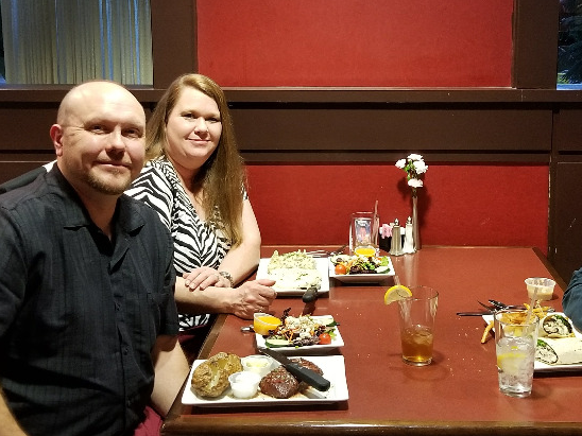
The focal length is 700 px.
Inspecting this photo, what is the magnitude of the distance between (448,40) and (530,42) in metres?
0.33

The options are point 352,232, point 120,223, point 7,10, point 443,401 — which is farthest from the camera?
point 7,10

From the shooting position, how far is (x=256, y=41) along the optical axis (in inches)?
111

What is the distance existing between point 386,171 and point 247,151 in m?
0.57

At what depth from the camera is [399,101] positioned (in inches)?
108

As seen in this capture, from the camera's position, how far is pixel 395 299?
1973mm

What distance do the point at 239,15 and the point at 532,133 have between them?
1.29m

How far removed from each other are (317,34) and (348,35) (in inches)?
5.1

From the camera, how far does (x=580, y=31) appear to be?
475 centimetres

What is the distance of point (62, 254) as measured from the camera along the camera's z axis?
155cm

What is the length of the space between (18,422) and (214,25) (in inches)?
70.2

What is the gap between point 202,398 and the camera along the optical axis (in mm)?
1453

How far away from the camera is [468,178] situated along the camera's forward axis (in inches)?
111

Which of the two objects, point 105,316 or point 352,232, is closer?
point 105,316

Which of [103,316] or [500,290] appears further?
[500,290]

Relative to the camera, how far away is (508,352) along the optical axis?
1433 mm

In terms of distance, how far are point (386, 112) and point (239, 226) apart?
0.78 m

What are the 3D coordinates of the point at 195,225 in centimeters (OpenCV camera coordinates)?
(-31, 2, 233)

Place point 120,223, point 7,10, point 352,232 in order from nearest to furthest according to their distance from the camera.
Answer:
point 120,223 < point 352,232 < point 7,10

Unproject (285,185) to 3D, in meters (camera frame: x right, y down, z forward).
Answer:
(-0.02, -0.14, 2.90)

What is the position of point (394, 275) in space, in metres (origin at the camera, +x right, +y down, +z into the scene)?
(0.33, 0.18, 2.24)

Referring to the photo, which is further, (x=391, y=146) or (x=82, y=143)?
(x=391, y=146)

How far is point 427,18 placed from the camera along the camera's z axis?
107 inches
